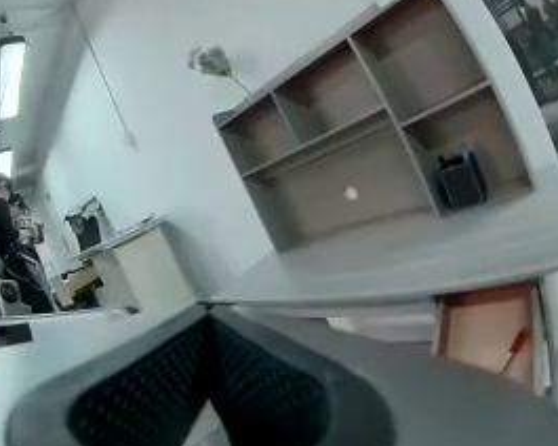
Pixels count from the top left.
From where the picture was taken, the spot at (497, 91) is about 53.5 centimeters away.
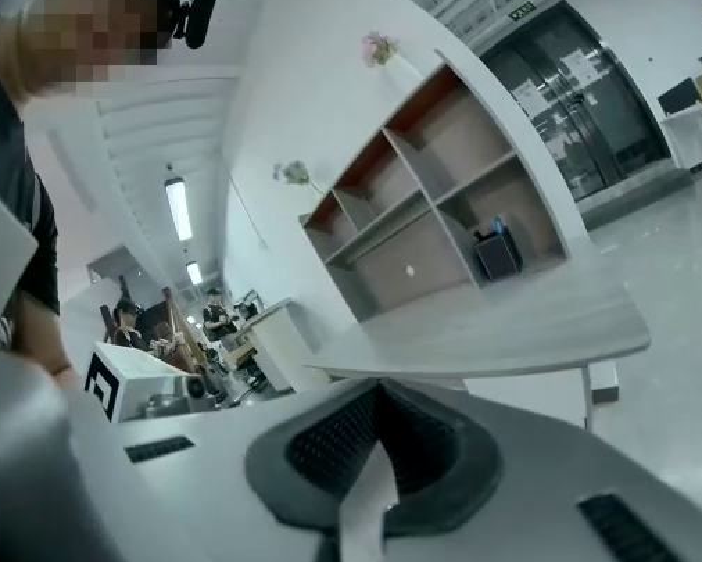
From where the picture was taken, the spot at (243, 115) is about 110.7 centimeters away.
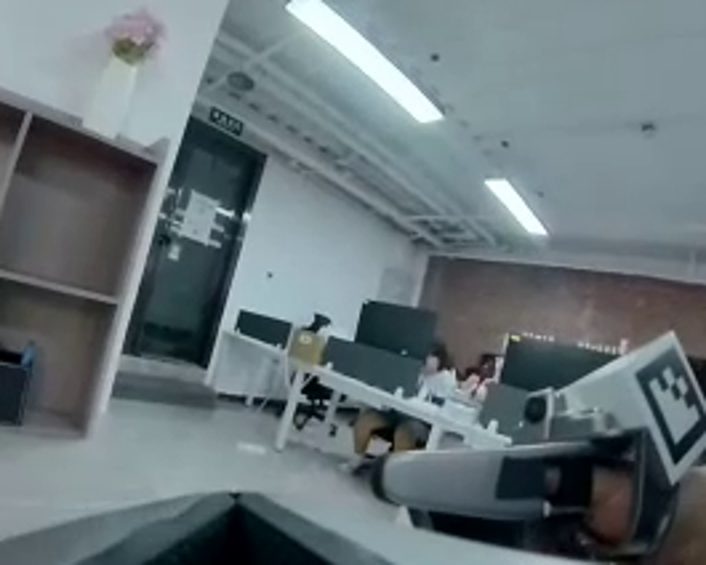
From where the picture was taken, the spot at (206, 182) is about 306.1 centimeters away.
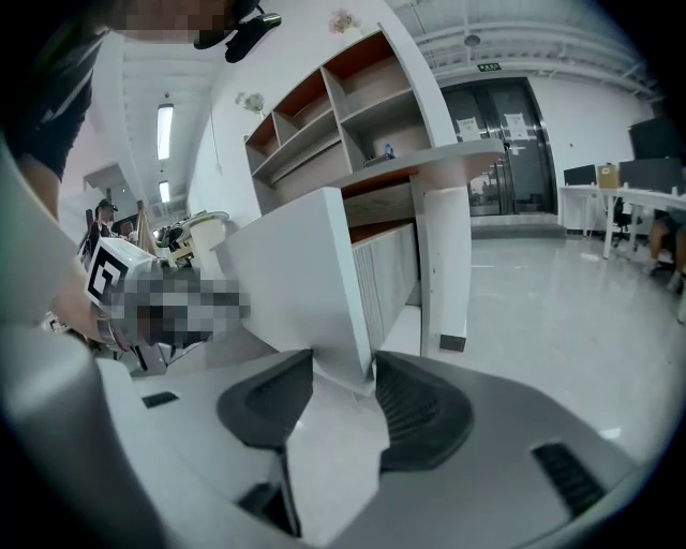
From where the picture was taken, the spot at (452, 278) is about 47.5 centimeters away.
